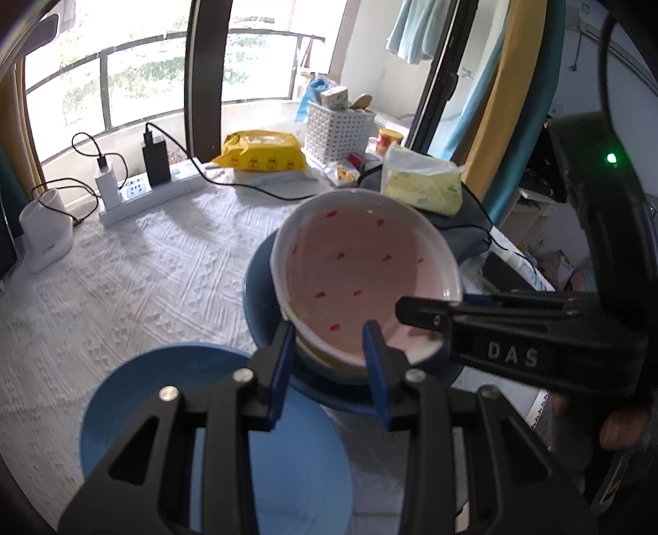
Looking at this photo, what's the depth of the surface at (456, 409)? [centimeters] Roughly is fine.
Its depth is about 6 centimetres.
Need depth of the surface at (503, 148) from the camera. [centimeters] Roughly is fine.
Looks like 72 centimetres.
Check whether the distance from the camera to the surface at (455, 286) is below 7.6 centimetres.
no
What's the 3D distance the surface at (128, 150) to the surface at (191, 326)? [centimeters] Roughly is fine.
The distance is about 176 centimetres.
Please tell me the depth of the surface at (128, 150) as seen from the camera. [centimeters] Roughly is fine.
That's 117 centimetres.
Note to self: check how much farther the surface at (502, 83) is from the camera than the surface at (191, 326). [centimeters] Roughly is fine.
34 centimetres, approximately.
